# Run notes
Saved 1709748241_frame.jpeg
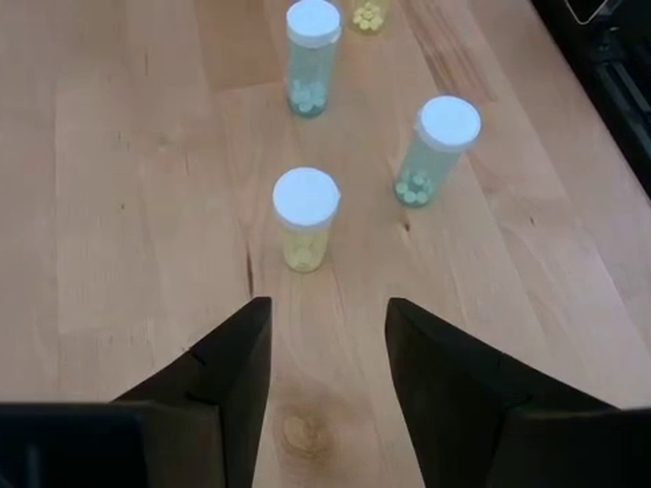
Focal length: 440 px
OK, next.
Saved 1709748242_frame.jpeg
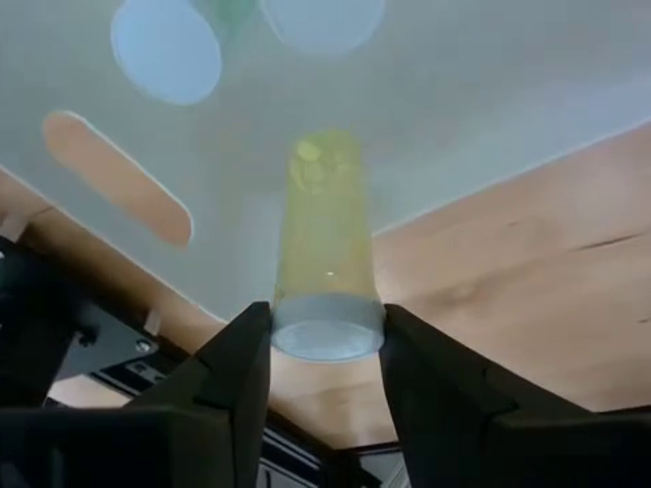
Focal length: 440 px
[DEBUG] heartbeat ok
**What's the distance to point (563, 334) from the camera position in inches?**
Estimated at 11.9 inches.

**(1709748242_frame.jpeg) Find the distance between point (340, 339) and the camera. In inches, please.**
It's about 3.9 inches away.

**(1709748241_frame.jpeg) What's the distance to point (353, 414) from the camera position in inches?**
Close to 8.2 inches.

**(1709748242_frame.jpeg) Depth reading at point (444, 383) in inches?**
Somewhere near 2.7 inches.

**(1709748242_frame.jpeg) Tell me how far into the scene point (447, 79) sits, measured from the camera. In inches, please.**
Approximately 6.7 inches.

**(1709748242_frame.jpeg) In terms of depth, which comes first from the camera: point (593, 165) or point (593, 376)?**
Point (593, 165), it seems.

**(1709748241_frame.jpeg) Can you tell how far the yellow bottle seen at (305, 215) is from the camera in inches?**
Approximately 7.0 inches.

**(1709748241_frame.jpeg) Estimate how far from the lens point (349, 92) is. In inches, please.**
That's 11.5 inches.

